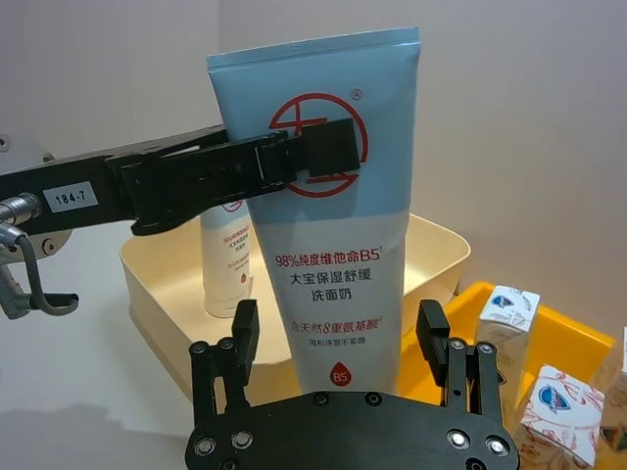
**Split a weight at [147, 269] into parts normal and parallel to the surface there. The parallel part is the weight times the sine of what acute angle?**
86°

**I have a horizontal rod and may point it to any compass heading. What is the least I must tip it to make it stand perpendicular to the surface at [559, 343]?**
13°

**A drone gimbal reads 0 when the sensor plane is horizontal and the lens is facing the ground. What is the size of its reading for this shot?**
58°

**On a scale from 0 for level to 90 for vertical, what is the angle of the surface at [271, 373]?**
88°

